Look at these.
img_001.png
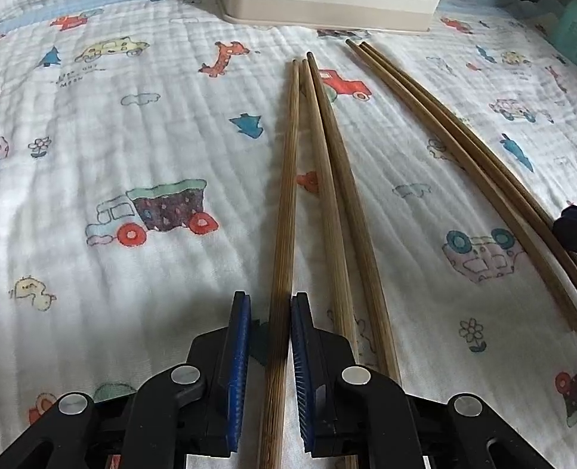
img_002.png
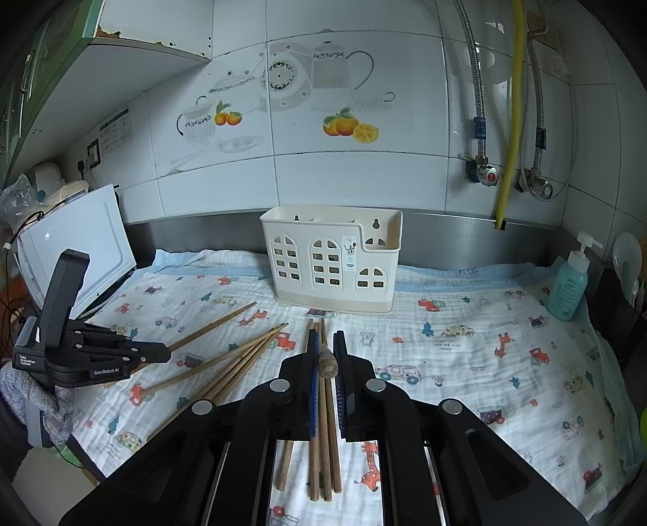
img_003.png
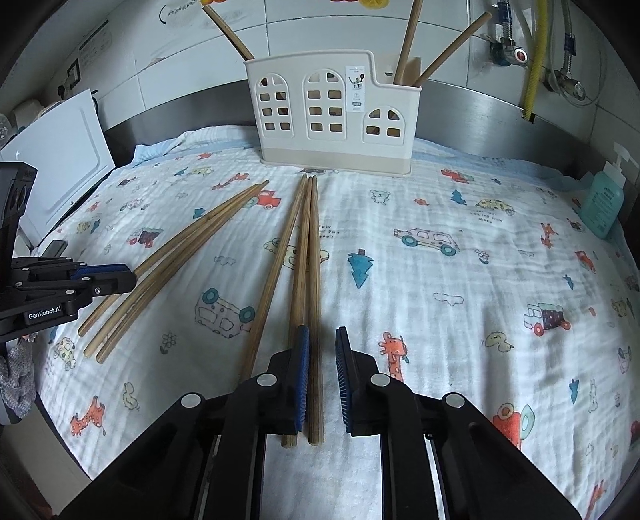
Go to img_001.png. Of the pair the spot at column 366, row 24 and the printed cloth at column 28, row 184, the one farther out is the spot at column 366, row 24.
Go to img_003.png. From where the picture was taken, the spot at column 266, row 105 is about 23 cm away.
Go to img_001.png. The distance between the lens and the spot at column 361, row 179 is 17 cm.
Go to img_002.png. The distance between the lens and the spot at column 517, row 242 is 40 cm.
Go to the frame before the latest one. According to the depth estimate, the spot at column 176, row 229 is 54 cm from the camera.
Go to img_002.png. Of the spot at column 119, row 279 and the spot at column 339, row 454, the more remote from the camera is the spot at column 119, row 279.
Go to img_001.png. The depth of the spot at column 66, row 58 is 19 cm.
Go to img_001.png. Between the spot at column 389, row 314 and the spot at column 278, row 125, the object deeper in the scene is the spot at column 278, row 125.
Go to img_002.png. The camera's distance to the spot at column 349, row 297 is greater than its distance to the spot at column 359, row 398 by 29 cm.
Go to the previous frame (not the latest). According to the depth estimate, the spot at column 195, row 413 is 6 cm from the camera.
